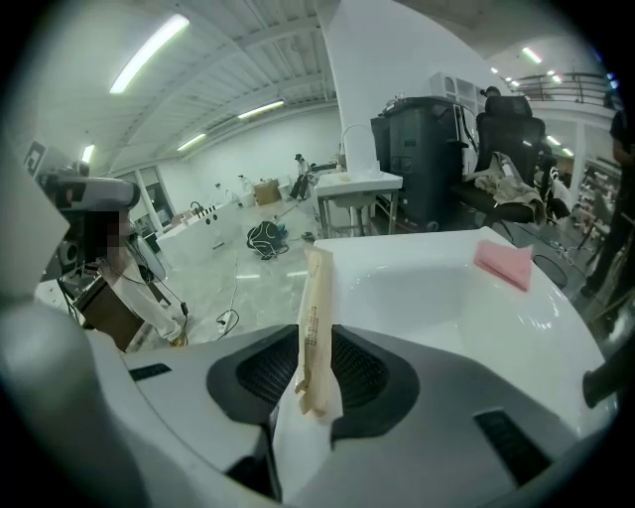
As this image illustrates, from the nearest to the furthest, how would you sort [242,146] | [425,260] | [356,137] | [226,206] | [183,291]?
[425,260]
[356,137]
[183,291]
[226,206]
[242,146]

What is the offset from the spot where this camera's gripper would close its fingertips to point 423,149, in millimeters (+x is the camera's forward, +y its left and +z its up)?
(695, -753, 766)

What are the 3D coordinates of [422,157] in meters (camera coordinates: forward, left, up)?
(0.836, -0.750, 0.668)

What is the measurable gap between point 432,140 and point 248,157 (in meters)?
5.528

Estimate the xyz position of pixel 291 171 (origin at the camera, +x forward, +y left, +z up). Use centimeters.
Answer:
(474.1, 86.6, 273.0)

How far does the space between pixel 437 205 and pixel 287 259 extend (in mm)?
1589

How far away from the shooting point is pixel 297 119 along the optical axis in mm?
3796

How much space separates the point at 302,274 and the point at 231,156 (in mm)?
5528

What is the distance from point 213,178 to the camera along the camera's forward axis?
4896 millimetres

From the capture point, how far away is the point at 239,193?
525.7cm

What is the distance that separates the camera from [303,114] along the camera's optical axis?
369.8cm

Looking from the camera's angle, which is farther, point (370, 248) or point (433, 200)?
point (433, 200)

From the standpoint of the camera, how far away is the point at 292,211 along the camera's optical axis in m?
3.528

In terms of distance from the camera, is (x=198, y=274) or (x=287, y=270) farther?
(x=198, y=274)

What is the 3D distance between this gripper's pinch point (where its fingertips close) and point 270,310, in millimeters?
1220

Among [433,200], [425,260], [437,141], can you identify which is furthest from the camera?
[433,200]

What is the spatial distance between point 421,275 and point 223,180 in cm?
664.3

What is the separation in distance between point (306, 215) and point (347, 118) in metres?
2.069

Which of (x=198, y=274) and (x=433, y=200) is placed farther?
(x=198, y=274)

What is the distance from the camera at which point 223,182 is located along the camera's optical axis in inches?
196.31

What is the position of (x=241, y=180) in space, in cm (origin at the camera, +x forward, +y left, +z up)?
(494.7, 278.4, 264.0)

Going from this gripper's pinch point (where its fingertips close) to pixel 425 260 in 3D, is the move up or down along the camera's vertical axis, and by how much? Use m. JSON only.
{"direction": "up", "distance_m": 0.037}

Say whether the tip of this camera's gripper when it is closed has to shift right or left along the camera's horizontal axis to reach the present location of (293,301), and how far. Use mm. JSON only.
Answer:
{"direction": "left", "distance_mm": 191}

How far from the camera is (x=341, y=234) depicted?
72.90 inches

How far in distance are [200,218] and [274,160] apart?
3.499 meters

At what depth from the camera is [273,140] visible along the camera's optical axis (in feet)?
13.717

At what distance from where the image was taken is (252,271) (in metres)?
1.696
